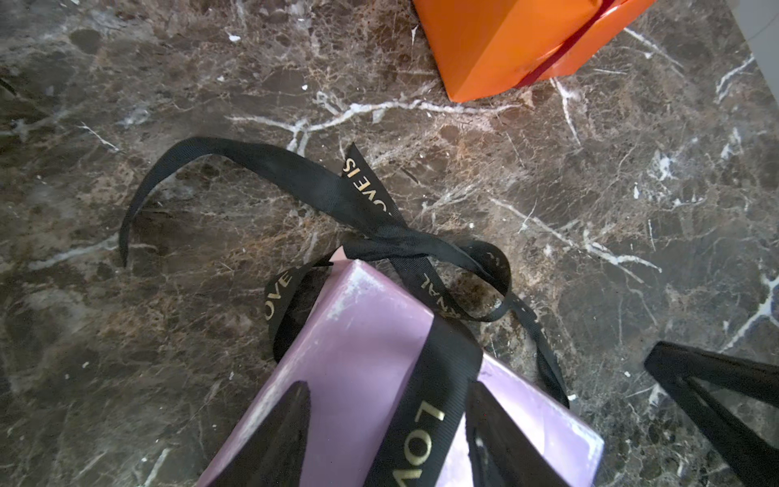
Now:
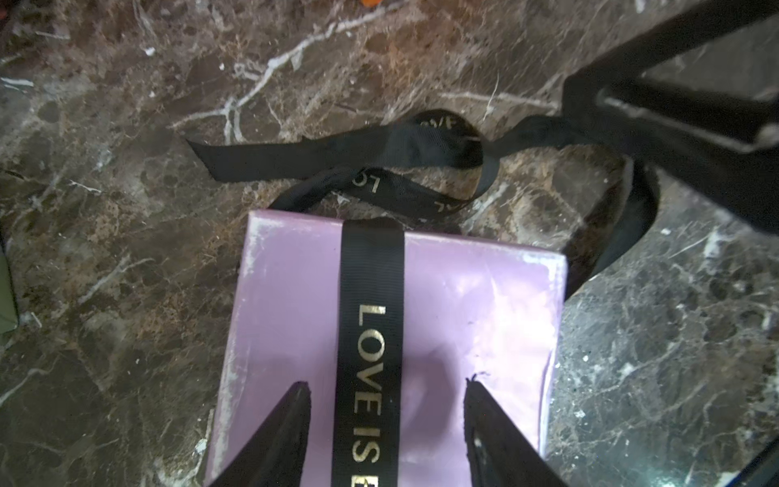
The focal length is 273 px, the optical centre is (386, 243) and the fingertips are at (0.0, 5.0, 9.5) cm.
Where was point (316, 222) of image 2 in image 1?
[412, 301]
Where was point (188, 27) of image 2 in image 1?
[283, 36]
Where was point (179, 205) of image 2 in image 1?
[210, 200]
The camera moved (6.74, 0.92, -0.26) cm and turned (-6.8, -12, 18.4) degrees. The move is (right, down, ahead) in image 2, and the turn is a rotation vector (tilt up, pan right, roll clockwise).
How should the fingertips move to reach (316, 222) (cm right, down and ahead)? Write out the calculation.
Match in image 1: (412, 301)
Lens distortion: small
With the camera's turn undone = (412, 301) rotated by (6.8, 12, -18.4) degrees = (483, 249)
Parallax in x = 483 - 316 = 167 px
Pixels from centre = 483 - 386 = 97 px
Depth = (focal length × move right - pixels from centre × move ahead) / parallax = (273 × 6.74 - 97 × (-0.26)) / 167 = (1840.02 - (-25.22)) / 167 = 1865.24 / 167 = 11.2 cm
Right of the camera = (x - centre x) × depth / focal length = (316 - 386) × 11.2 / 273 = -2.9 cm
Down from the camera = (y - centre y) × depth / focal length = (222 - 243) × 11.2 / 273 = -0.9 cm
From the fingertips = (right, down, depth) - fingertips = (-2.9, -0.9, 11.2) - (0.0, 5.0, 9.5) = (-2.9, -5.9, 1.7) cm
Would closing now pinch that exact spot? no
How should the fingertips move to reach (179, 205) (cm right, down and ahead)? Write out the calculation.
Match in image 1: (210, 200)
Lens distortion: small
With the camera's turn undone = (210, 200) rotated by (6.8, 12, -18.4) degrees = (271, 217)
Parallax in x = 271 - 179 = 92 px
Pixels from centre = 271 - 386 = -115 px
Depth = (focal length × move right - pixels from centre × move ahead) / parallax = (273 × 6.74 - (-115) × (-0.26)) / 92 = (1840.02 - 29.9) / 92 = 1810.12 / 92 = 19.7 cm
Right of the camera ≈ -15.0 cm
Down from the camera ≈ -2.5 cm
From the fingertips = (right, down, depth) - fingertips = (-15.0, -2.5, 19.7) - (0.0, 5.0, 9.5) = (-15.0, -7.5, 10.2) cm
Would closing now pinch that exact spot? no
